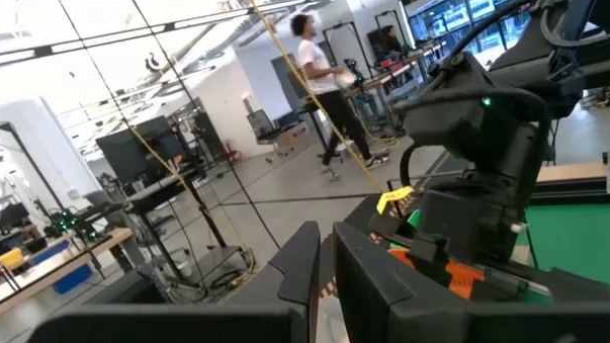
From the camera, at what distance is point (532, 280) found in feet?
0.754

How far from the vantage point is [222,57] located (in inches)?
236.54

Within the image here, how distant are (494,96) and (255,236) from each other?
3.655 m

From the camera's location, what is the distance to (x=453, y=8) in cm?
486.1

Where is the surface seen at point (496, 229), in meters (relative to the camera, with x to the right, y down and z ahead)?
(0.132, 0.040, 0.226)

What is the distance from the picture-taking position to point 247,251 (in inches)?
131.07

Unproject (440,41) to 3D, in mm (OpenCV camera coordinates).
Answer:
(2067, -1976, 5028)

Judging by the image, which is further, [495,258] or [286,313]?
[495,258]

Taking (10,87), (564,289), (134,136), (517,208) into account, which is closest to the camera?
(564,289)

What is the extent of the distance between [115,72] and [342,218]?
371.1 cm

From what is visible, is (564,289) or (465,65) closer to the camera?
(564,289)

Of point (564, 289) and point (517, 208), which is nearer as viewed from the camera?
point (564, 289)

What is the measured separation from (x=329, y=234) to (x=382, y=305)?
9.906ft

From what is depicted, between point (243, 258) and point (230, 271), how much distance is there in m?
0.203

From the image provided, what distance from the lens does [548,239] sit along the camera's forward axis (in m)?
0.562

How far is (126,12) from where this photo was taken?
3.986 meters

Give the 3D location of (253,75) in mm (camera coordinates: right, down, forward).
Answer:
(-961, -1782, 6083)

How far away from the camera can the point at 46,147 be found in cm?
368.4

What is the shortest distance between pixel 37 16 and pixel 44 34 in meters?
0.183

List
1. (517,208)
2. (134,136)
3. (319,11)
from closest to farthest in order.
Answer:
(517,208) → (134,136) → (319,11)

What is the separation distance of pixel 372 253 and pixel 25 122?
474.4 centimetres

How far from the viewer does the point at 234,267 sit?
3.155 meters

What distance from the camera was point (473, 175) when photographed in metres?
0.273
